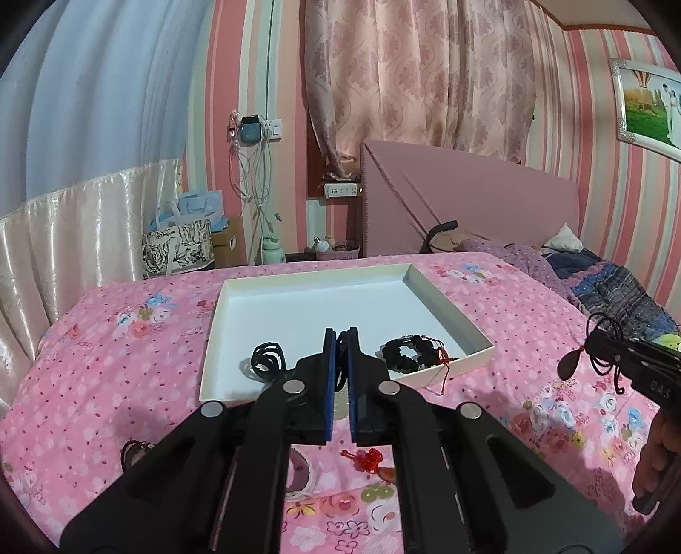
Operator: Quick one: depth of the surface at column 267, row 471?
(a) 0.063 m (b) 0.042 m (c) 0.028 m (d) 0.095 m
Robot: b
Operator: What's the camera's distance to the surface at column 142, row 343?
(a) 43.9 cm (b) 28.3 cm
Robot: b
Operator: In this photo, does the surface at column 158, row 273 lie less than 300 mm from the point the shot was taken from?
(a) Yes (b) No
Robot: b
